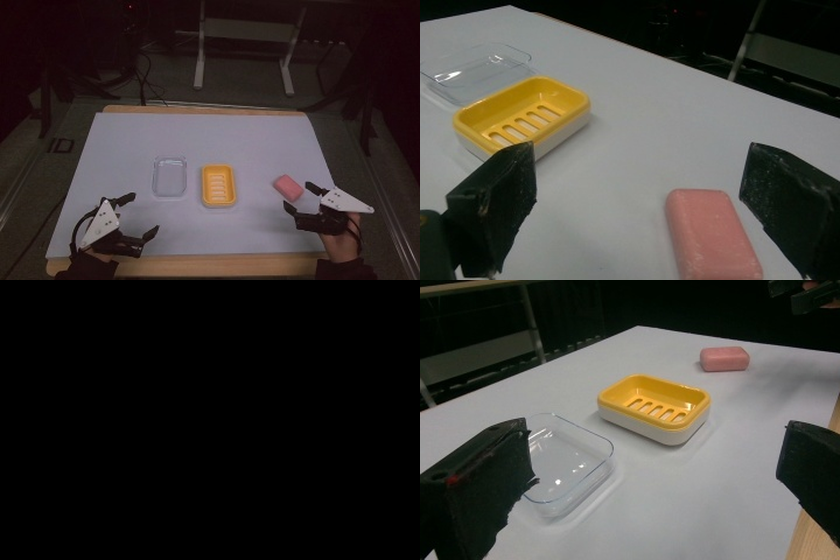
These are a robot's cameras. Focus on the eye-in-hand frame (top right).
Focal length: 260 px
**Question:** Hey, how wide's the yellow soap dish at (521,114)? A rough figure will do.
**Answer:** 14 centimetres

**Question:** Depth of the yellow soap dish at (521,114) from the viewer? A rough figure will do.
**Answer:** 31 centimetres

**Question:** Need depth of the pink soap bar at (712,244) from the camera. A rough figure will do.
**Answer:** 19 centimetres

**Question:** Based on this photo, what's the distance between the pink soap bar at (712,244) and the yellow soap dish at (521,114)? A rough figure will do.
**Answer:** 24 centimetres

